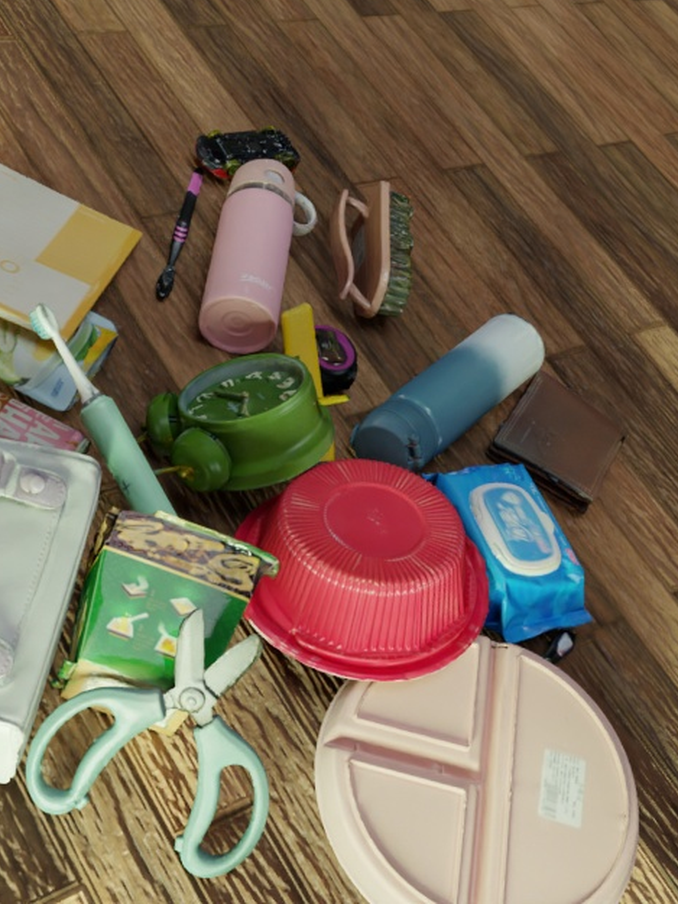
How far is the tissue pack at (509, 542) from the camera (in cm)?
104.1
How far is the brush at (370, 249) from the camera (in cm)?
120.6
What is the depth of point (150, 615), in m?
0.80
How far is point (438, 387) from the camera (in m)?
1.09
